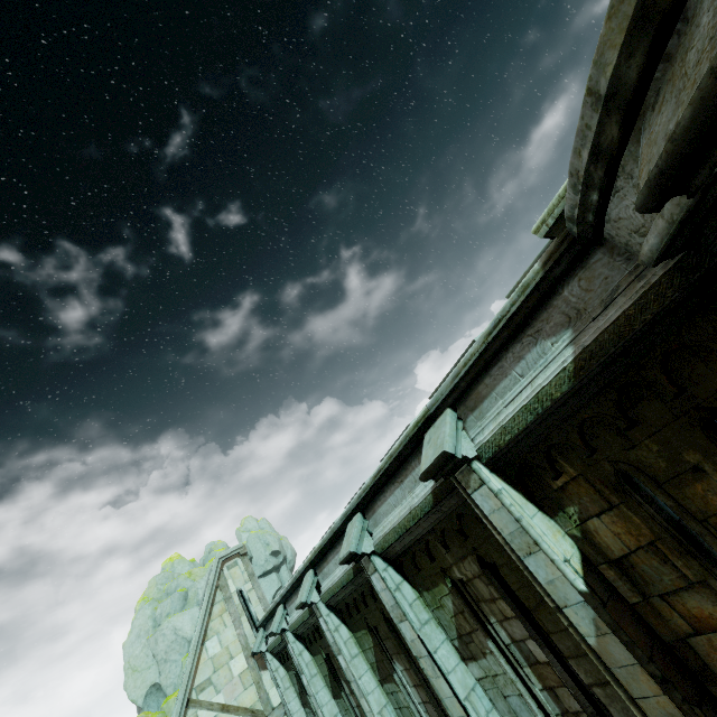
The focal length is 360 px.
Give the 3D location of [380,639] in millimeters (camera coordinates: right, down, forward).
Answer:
(498, 6403, 8180)

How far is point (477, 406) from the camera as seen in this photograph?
16.1 ft

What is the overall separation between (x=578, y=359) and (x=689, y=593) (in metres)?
2.61

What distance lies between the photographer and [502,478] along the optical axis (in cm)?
473

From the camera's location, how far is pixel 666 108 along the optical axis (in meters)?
1.79

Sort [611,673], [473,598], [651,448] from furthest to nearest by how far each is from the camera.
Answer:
[473,598], [611,673], [651,448]

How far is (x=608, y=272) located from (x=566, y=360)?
0.93m

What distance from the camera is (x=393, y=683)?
8117 mm

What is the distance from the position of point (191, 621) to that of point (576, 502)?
32.7 m

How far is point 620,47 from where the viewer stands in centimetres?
184

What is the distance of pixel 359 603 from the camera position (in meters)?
8.58

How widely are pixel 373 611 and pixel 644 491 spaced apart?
666 cm

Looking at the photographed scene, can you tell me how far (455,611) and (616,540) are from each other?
332 centimetres

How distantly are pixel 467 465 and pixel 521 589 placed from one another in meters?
2.00

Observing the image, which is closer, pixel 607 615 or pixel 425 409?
pixel 607 615

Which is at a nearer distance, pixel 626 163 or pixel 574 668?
pixel 626 163

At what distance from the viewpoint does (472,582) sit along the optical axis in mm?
5746

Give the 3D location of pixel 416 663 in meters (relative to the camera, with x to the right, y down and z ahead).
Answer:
(1.18, 6.23, 7.32)

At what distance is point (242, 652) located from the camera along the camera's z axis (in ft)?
47.3

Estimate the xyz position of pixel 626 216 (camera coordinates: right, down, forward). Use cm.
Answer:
(214, -113, 286)

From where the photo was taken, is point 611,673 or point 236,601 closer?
point 611,673

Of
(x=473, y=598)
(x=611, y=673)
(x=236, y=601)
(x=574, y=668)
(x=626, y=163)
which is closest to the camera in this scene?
(x=626, y=163)

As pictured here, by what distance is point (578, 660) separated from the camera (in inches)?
182
